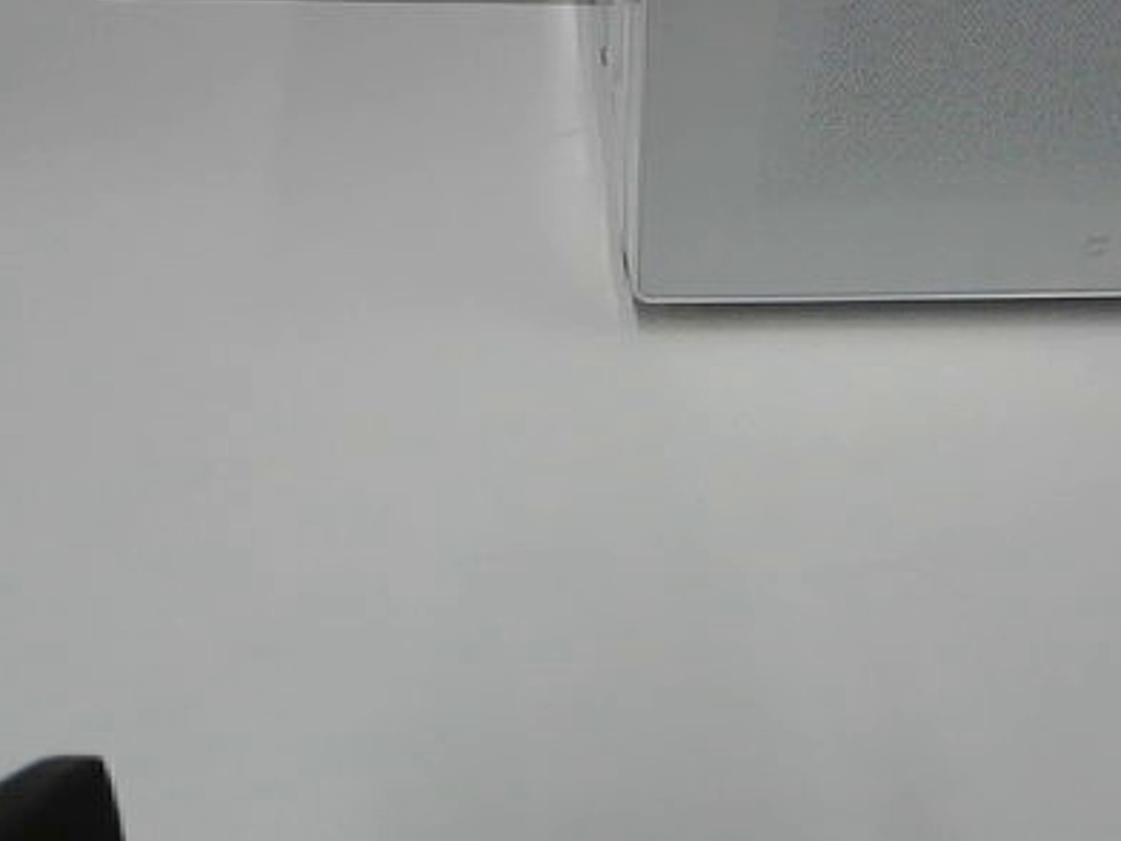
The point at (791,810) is 0.0in above the table.
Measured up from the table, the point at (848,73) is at 4.4in.
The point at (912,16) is 5.2in above the table.
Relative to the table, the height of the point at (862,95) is 4.1in.
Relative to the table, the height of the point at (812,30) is 5.1in.
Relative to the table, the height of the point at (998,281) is 0.8in.
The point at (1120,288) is 0.6in above the table.
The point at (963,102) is 4.0in above the table.
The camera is 14.5in above the table.
